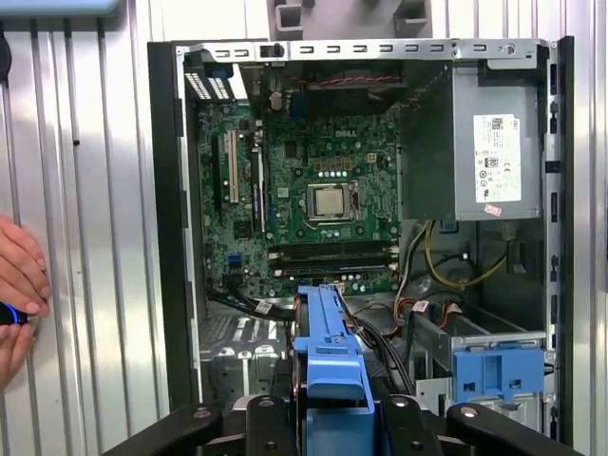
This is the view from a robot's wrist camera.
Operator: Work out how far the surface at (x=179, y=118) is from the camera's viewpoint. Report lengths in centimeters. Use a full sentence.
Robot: Seen from the camera, the surface at (x=179, y=118) lies at a depth of 30.9 cm.
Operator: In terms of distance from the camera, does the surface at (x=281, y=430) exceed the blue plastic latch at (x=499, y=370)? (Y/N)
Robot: N
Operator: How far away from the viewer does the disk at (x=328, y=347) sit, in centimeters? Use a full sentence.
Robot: Measured from the camera, the disk at (x=328, y=347) is 13.5 cm away.
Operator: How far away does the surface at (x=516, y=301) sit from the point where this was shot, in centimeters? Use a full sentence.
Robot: Along the camera's viewing axis, the surface at (x=516, y=301) is 39.9 cm out.
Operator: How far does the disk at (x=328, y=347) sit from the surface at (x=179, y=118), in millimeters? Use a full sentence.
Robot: Between the surface at (x=179, y=118) and the disk at (x=328, y=347), the distance is 247 mm.
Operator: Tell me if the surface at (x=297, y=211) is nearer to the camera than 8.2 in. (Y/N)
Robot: N
